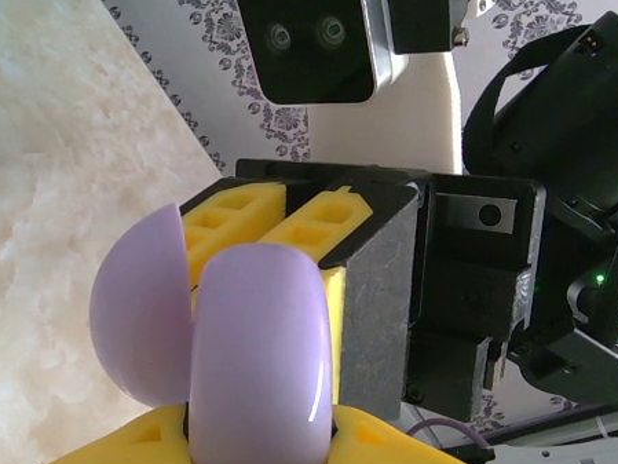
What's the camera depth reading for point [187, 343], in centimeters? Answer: Roughly 8.6 centimetres.
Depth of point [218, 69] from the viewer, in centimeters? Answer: Roughly 62.1 centimetres.
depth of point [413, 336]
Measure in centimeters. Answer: Roughly 16.0 centimetres.
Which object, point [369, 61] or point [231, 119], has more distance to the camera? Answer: Point [231, 119].
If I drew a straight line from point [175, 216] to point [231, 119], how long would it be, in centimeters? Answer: Roughly 57.5 centimetres.
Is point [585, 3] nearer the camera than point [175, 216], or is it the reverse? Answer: Point [175, 216].
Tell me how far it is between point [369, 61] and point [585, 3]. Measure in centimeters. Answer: Roughly 49.4 centimetres.
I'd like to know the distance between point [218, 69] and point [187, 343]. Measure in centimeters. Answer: Roughly 57.9 centimetres.
